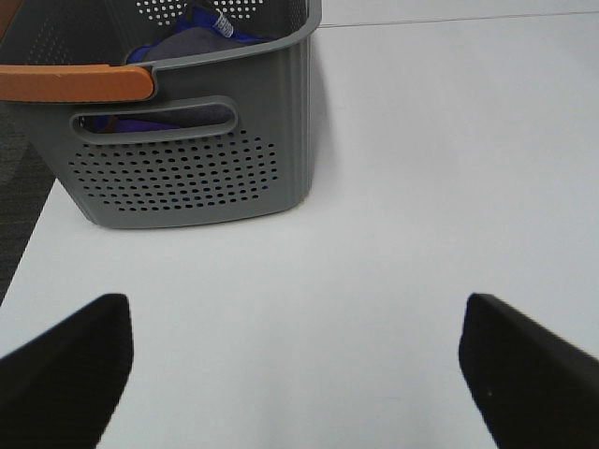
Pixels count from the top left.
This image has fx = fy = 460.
camera to the spot at pixel (504, 65) distance pls
Reply in plain English. Answer: That's 573 millimeters.
Need depth of the spot at pixel (494, 369) from the camera. Reply in plain English. Answer: It's about 105 millimeters away.
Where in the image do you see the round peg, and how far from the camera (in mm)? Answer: I can't tell, because I don't see any round peg.
Find the depth of the grey basket seen at (188, 178). Reply in plain English. Answer: Its depth is about 385 millimeters.
